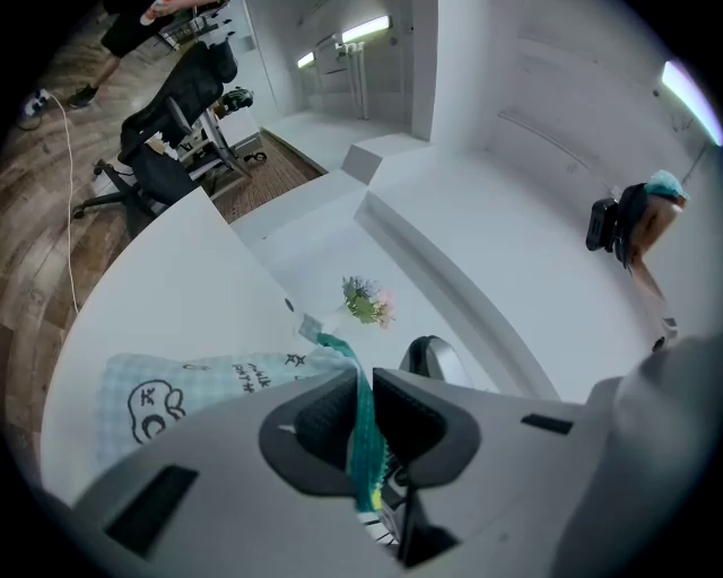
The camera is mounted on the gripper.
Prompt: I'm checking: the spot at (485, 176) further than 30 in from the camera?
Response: Yep.

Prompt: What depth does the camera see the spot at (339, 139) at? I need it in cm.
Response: Its depth is about 180.8 cm.

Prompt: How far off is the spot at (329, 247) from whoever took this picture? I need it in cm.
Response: Estimated at 104.9 cm.

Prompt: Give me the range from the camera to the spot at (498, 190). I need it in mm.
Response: Estimated at 965 mm.

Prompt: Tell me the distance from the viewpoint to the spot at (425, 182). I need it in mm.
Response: Its depth is about 1058 mm.

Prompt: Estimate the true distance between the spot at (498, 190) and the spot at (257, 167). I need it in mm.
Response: Roughly 3075 mm in a straight line.

